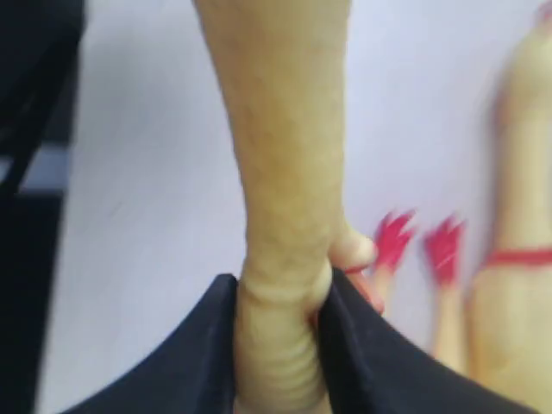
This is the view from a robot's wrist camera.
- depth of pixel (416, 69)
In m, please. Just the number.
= 0.321
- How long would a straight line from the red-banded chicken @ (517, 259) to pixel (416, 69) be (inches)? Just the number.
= 6.0
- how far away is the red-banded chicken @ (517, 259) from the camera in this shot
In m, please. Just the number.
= 0.288
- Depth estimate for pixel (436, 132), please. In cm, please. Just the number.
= 31.7
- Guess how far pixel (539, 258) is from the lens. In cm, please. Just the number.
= 28.1
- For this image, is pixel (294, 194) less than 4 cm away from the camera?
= No.
